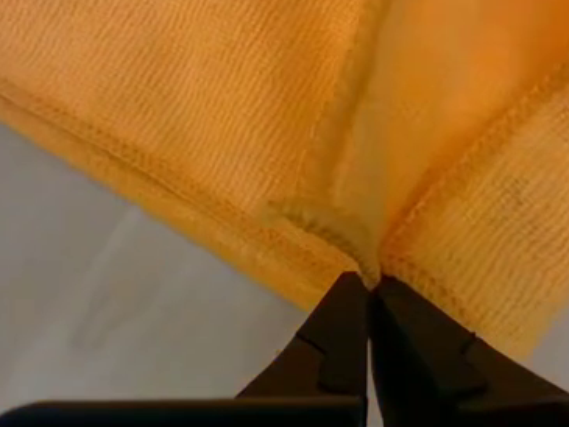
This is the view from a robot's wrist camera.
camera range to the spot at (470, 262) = 11.3 centimeters
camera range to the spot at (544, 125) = 11.6 centimeters
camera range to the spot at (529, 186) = 11.4 centimeters
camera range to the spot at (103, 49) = 13.8 centimeters
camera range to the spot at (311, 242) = 12.9 centimeters
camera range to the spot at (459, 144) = 12.1 centimeters
